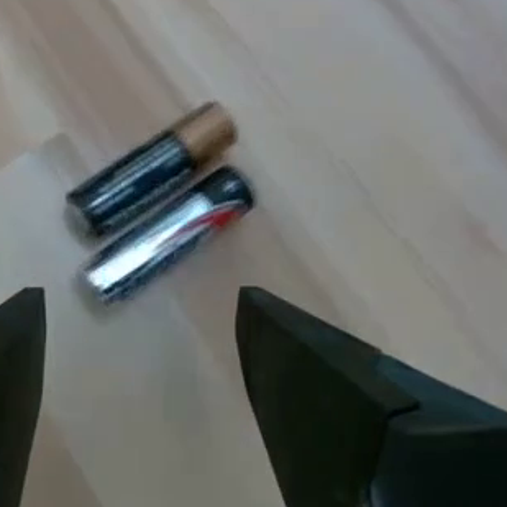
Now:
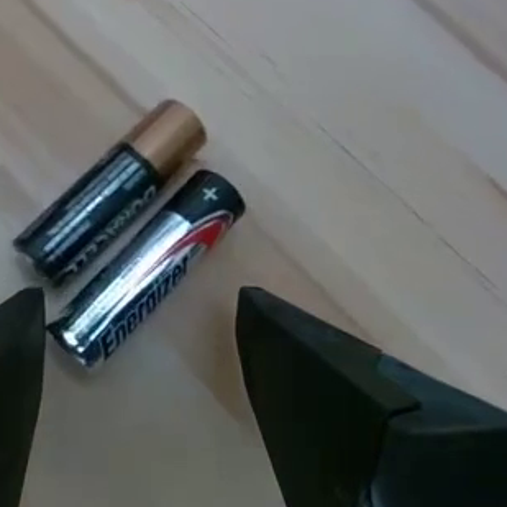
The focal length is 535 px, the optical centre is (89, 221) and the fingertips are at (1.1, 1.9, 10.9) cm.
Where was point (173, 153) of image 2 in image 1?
[207, 145]
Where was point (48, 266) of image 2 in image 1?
[94, 217]
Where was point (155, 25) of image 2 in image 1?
[208, 37]
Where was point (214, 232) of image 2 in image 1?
[227, 217]
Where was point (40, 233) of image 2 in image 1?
[91, 190]
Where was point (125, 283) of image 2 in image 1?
[147, 243]
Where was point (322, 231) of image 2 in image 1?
[316, 231]
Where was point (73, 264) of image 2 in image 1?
[112, 220]
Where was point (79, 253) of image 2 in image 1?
[121, 211]
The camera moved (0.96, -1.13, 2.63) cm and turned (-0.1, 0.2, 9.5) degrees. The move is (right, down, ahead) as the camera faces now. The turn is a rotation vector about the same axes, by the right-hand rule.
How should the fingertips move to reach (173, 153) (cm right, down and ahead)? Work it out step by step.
In image 1: (207, 145)
Lens distortion: small
Without the rotation = (207, 145) rotated by (0.1, -0.2, -9.5) degrees = (191, 126)
Disparity in y = 126 - 153 = -27 px
Pixels from centre = 126 - 221 = -95 px
Depth = (focal length × move down - pixels from centre × move ahead) / disparity = (535 × (-1.13) - (-95) × 2.63) / (-27) = (-604.55 - (-249.85)) / (-27) = -354.7 / (-27) = 13.1 cm
Right of the camera = (x - centre x) × depth / focal length = (173 - 89) × 13.1 / 535 = 2.1 cm
Down from the camera = (y - centre y) × depth / focal length = (153 - 221) × 13.1 / 535 = -1.7 cm
From the fingertips = (right, down, depth) - fingertips = (2.1, -1.7, 13.1) - (1.1, 1.9, 10.9) = (1.0, -3.6, 2.2) cm
Between the fingers? no
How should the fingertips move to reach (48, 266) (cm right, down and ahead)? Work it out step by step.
In image 1: (94, 217)
Lens distortion: small
Without the rotation = (94, 217) rotated by (0.1, -0.2, -9.5) degrees = (91, 215)
Disparity in y = 215 - 266 = -51 px
Pixels from centre = 215 - 221 = -6 px
Depth = (focal length × move down - pixels from centre × move ahead) / disparity = (535 × (-1.13) - (-6) × 2.63) / (-51) = (-604.55 - (-15.78)) / (-51) = -588.77 / (-51) = 11.5 cm
Right of the camera = (x - centre x) × depth / focal length = (48 - 89) × 11.5 / 535 = -0.9 cm
Down from the camera = (y - centre y) × depth / focal length = (266 - 221) × 11.5 / 535 = 1.0 cm
From the fingertips = (right, down, depth) - fingertips = (-0.9, 1.0, 11.5) - (1.1, 1.9, 10.9) = (-2.0, -0.9, 0.6) cm
Between the fingers? maybe
